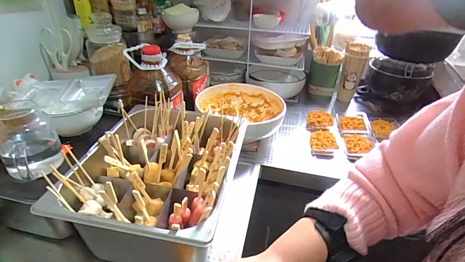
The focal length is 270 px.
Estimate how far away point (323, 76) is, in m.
0.959
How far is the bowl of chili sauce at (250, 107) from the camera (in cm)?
80.1
